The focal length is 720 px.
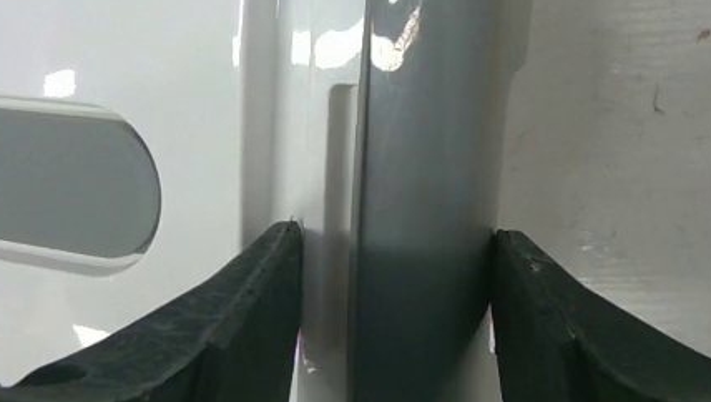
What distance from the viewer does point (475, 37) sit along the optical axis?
0.121 metres

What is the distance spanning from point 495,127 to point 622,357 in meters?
0.061

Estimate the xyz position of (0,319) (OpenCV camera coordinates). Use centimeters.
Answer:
(-8.2, 2.7, 17.6)

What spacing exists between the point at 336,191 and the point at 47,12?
0.250ft

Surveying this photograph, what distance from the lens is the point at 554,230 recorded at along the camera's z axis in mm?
276

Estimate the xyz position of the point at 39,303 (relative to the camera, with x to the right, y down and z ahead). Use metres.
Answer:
(-0.071, 0.023, 0.171)

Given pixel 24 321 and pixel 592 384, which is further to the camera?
pixel 24 321

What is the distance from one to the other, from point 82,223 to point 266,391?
7.1cm

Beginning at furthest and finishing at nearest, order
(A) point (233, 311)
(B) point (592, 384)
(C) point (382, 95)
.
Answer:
(C) point (382, 95), (A) point (233, 311), (B) point (592, 384)

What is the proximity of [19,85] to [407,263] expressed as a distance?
0.097 metres

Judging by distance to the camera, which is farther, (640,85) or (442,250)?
(640,85)

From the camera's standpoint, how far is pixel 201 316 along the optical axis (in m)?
0.097

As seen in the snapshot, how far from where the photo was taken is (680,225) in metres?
0.257

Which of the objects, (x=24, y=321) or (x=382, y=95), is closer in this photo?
(x=382, y=95)

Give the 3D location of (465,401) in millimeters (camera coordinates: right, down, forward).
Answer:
(21, 38, 138)

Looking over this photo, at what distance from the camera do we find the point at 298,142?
13.9cm

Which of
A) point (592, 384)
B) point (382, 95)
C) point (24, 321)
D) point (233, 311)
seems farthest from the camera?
point (24, 321)

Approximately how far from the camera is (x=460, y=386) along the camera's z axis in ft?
0.447

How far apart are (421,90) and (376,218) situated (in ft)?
0.080

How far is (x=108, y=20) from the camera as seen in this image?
0.494 ft

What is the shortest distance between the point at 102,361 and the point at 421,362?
0.066m

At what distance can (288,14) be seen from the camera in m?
0.136

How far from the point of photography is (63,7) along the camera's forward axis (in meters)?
0.155
